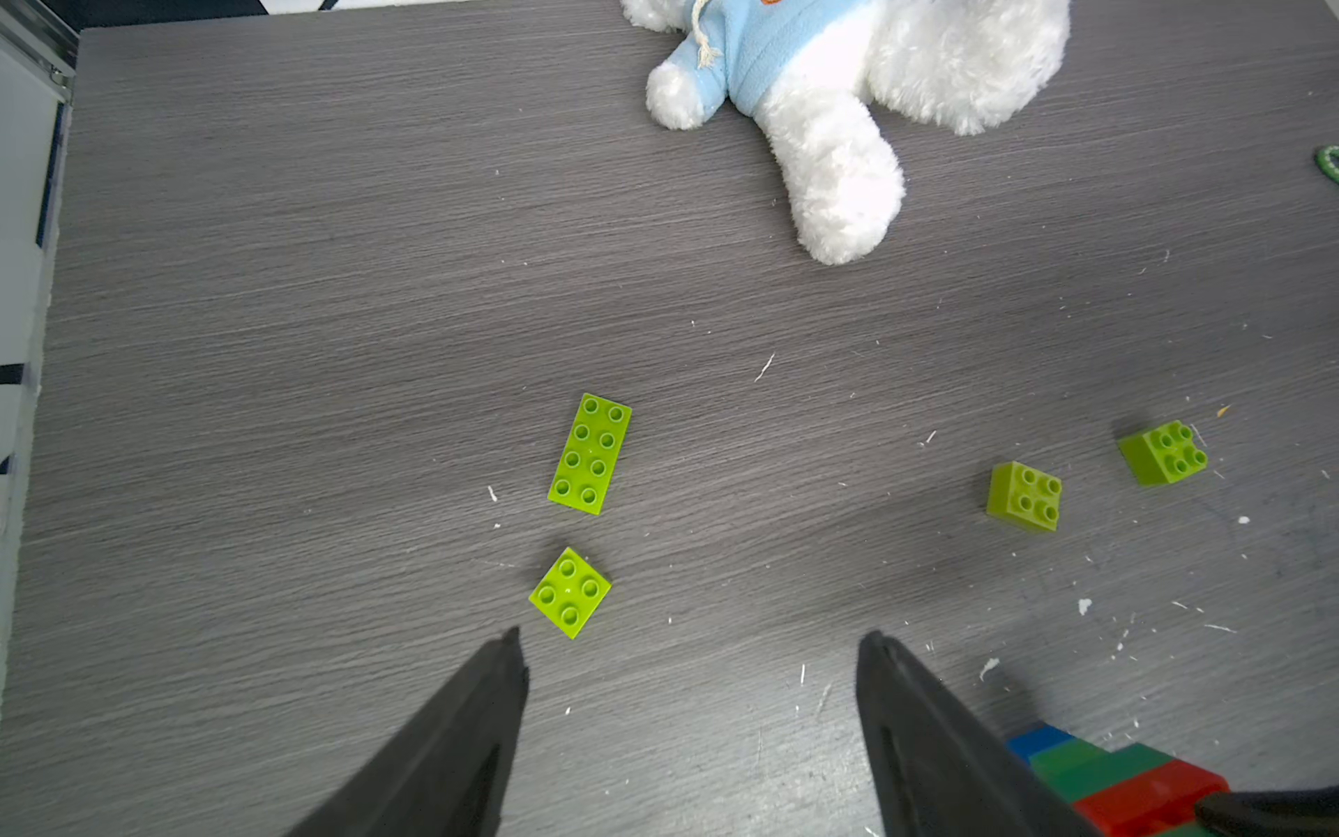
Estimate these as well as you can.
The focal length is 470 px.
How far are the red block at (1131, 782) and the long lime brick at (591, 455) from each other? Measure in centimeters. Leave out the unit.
29.5
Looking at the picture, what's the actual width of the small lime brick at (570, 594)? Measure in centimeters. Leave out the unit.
3.1
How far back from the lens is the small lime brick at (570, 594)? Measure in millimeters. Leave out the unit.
248
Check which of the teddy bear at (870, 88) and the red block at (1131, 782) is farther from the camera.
teddy bear
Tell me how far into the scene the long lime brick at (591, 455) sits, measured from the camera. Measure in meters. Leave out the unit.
0.279
